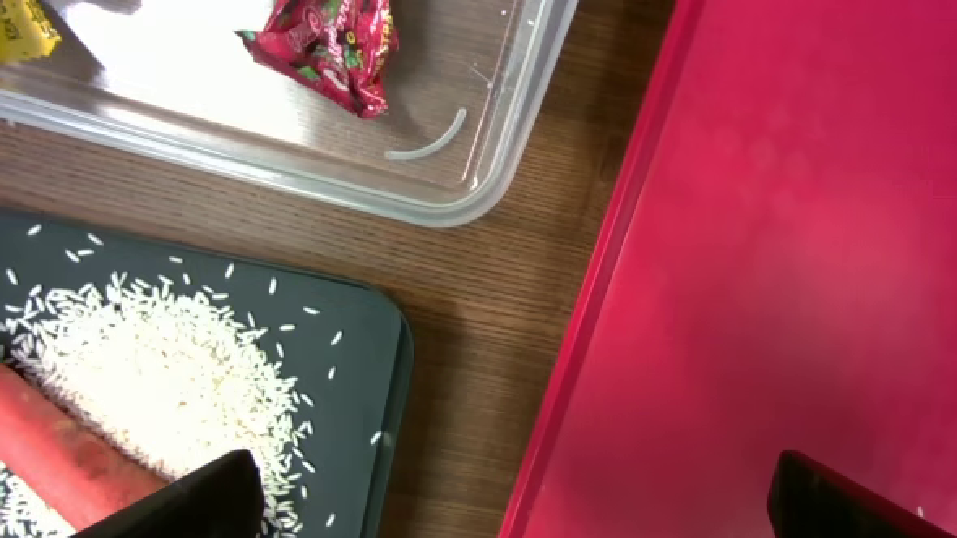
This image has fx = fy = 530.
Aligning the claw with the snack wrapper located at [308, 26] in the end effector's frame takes 7.2 centimetres left and 7.6 centimetres up.
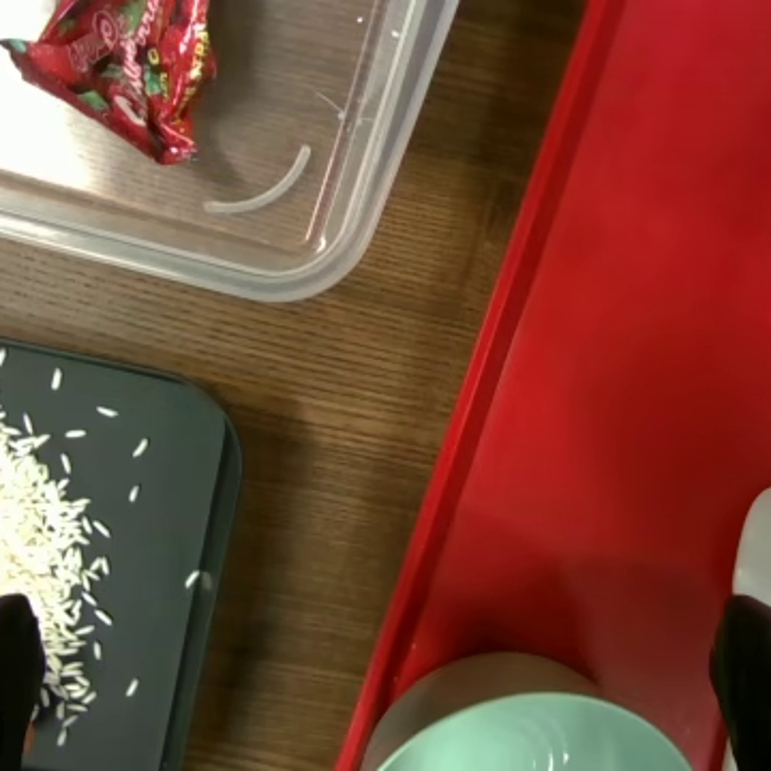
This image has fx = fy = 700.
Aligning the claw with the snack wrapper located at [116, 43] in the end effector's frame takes 6.9 centimetres left and 7.3 centimetres up.
